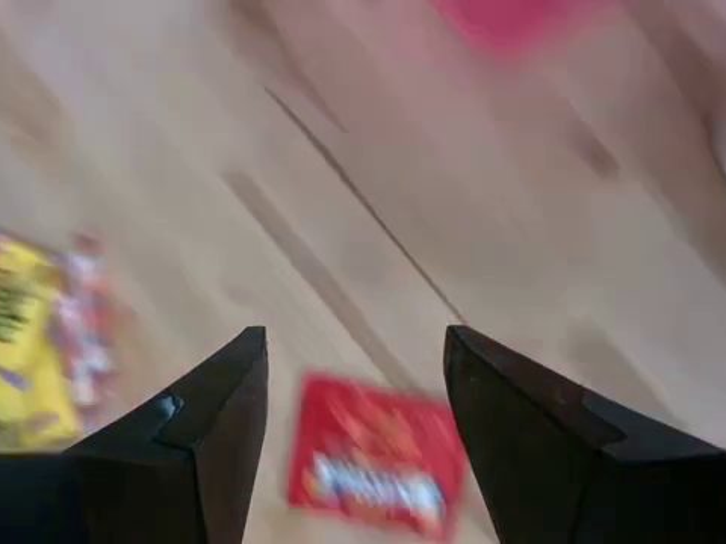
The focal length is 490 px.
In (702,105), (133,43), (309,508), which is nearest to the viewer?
(702,105)

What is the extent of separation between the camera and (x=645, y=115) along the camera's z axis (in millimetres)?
192

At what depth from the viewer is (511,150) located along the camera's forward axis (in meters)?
0.203

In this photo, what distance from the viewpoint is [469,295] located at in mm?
218

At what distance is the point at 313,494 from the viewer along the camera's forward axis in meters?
0.247

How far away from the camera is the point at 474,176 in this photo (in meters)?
0.208

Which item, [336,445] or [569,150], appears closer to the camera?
[569,150]

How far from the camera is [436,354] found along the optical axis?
225mm

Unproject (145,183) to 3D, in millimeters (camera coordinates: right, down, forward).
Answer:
(-110, -45, 240)

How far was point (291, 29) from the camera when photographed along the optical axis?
8.35 inches

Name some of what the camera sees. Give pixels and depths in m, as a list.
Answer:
- red packet [380,452]: 0.234 m

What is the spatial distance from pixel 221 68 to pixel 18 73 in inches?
4.74

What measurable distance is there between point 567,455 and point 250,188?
0.191 metres

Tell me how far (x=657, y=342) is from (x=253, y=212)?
181mm

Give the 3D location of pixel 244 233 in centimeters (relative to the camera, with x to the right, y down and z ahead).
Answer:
(-5.8, -1.9, 23.5)

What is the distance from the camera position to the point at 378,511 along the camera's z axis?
0.785ft

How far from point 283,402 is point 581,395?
0.190 metres

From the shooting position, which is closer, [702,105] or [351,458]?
[702,105]
